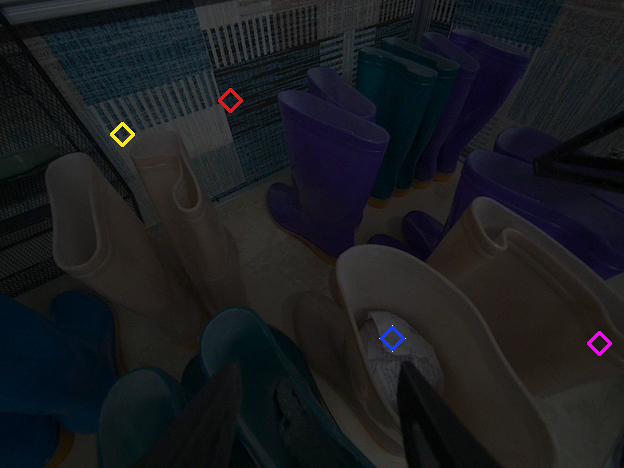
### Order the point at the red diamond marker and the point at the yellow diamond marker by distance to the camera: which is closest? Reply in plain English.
The point at the yellow diamond marker is closest.

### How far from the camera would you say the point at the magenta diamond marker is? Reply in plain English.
It's 168 millimetres away.

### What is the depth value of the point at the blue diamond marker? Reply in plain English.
The camera is 229 millimetres from the point at the blue diamond marker.

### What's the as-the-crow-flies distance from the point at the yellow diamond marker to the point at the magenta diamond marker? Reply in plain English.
~645 millimetres

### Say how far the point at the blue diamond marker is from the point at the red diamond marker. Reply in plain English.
My estimate is 525 millimetres.

